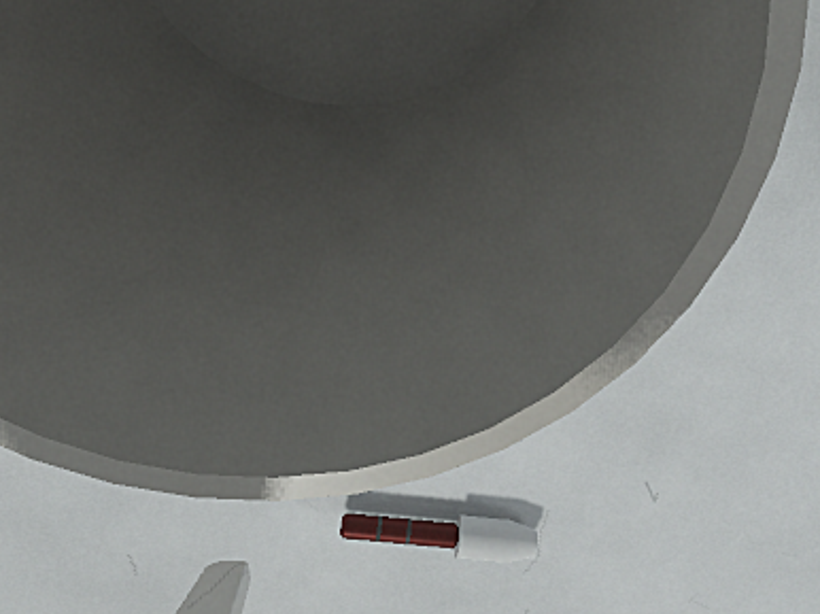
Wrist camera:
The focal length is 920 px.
> Where is the mug left-right relative to the gripper fingers, and how far (cm)? No need to be exact.
5 cm to the left.
> Where is the spot at x=147, y=561 left-right relative to the gripper fingers, and how far (cm)? No need to be exact.
10 cm to the left.
> Where is the spot at x=166, y=302 left-right relative to the gripper fingers, and how far (cm)? No need to be exact.
5 cm to the left.
